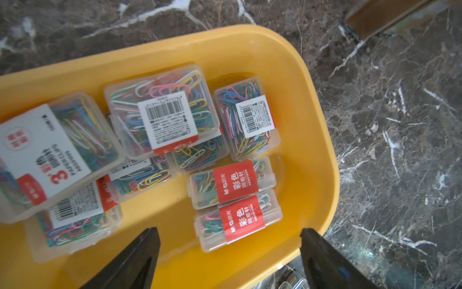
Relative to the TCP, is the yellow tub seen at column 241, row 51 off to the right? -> yes
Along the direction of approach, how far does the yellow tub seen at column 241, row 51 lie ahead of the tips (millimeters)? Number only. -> 89
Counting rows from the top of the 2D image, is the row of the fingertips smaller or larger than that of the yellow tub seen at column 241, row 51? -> larger
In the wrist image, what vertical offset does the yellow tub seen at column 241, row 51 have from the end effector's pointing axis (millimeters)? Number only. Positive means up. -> +92
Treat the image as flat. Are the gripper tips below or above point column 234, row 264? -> above
